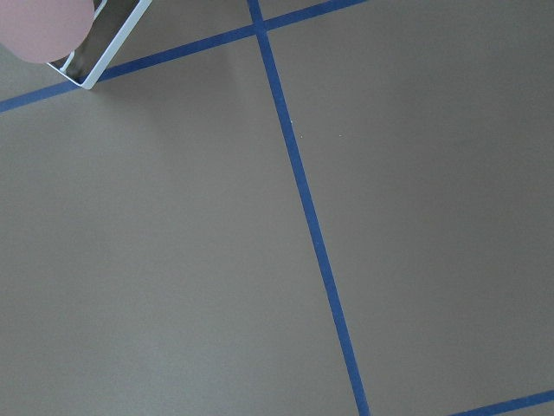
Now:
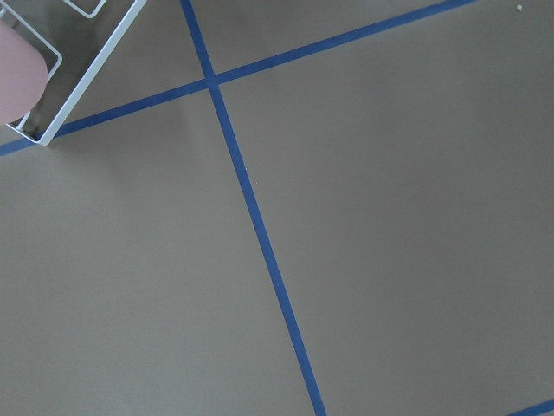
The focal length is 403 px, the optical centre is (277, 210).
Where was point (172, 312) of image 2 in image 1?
[210, 265]
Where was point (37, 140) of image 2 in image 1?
[80, 84]
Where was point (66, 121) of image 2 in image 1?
[109, 65]
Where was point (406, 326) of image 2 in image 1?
[449, 294]
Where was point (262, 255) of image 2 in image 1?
[304, 212]
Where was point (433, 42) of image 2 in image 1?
out of view
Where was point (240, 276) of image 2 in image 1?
[279, 232]
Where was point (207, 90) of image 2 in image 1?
[254, 36]
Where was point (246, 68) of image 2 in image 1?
[297, 13]
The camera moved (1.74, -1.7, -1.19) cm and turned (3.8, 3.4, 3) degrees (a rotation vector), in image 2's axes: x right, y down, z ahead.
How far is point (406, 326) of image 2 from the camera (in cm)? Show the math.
Match in image 1: (449, 294)
Lens distortion: small
With the camera's turn undone = (449, 294) rotated by (-3.8, -3.4, -3) degrees = (429, 311)
Parallax in x = 429 − 406 = 23 px
Pixels from centre = 429 − 277 = 152 px
Depth = (focal length × move right − pixels from centre × move ahead) ÷ parallax = (403 × 1.74 − 152 × (-1.19)) ÷ 23 = (701.22 − (-180.88)) ÷ 23 = 882.1 ÷ 23 = 38.4 cm
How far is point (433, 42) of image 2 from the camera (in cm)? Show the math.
Match in image 1: out of view, so can't triangulate
Depth ≈ 39.0 cm
